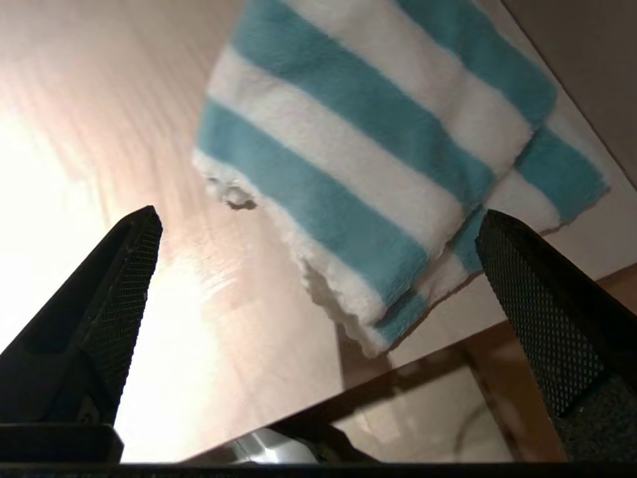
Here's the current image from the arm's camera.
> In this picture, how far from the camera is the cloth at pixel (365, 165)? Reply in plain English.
The distance from the camera to the cloth at pixel (365, 165) is 21 cm.
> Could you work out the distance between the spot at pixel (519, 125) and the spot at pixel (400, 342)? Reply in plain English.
The distance separating the spot at pixel (519, 125) and the spot at pixel (400, 342) is roughly 13 cm.
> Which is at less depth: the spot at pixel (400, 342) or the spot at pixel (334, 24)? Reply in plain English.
Out of the spot at pixel (400, 342) and the spot at pixel (334, 24), closest to the camera is the spot at pixel (334, 24).
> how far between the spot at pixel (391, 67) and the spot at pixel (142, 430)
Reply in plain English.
The distance of the spot at pixel (391, 67) from the spot at pixel (142, 430) is about 25 cm.
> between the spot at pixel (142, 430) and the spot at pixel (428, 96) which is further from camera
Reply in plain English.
Of the spot at pixel (142, 430) and the spot at pixel (428, 96), the camera is farther from the spot at pixel (142, 430).
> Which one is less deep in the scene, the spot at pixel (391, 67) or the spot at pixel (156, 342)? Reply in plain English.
Looking at the spot at pixel (391, 67) and the spot at pixel (156, 342), the camera sits closer to the spot at pixel (391, 67).
